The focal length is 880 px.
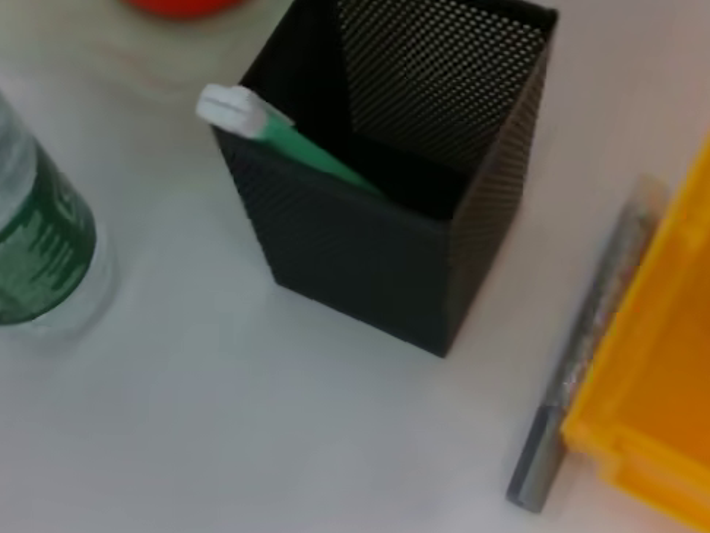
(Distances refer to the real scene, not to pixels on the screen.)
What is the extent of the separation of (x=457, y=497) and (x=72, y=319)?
0.495ft

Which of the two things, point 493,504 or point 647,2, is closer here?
point 493,504

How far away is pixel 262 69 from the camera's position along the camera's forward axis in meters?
0.246

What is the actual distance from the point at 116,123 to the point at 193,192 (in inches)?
1.96

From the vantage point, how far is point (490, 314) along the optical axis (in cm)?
32.3

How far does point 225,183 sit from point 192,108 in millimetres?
40

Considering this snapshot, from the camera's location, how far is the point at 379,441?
30.8cm

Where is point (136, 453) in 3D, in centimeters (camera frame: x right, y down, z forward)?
(-7.7, 6.6, 31.4)

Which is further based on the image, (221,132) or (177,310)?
(177,310)

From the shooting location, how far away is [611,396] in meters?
0.238

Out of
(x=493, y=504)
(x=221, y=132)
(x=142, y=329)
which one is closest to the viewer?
(x=221, y=132)

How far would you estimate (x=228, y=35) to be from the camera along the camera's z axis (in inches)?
14.98

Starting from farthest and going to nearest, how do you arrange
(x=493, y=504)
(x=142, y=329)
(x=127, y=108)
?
(x=127, y=108) > (x=142, y=329) > (x=493, y=504)

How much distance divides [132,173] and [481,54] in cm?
16.1

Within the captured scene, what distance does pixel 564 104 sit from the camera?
13.97 inches

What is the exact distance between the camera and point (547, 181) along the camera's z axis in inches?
13.46

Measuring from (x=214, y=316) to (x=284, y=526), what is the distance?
0.081 m

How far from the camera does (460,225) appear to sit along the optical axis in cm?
23.4

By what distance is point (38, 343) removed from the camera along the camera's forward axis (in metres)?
0.334

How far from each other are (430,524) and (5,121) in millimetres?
184

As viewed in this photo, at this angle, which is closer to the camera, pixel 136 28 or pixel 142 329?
pixel 142 329

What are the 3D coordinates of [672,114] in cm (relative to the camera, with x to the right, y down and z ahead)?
(12.3, -5.9, 34.8)

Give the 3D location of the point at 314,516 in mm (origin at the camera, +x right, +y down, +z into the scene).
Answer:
(-14, 84, 300)
